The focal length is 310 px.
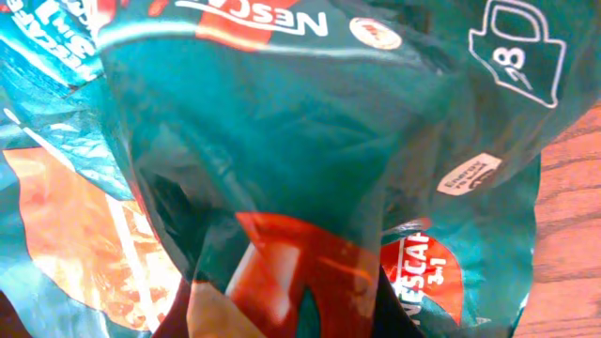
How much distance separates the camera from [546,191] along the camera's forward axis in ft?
0.42

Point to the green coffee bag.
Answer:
[281, 141]

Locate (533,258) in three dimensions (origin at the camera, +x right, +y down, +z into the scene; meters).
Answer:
(0.103, 0.040, 0.132)

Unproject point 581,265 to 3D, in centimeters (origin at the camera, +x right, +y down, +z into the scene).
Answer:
(12.3, 4.2, 13.1)

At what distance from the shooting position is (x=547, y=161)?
12.5cm

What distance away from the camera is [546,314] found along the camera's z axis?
13.6 cm

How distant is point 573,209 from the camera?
0.13m

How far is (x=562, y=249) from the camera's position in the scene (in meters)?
0.13

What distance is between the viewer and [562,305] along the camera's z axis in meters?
0.14

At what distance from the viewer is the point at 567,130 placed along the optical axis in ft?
0.40

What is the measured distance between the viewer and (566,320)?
0.445 feet
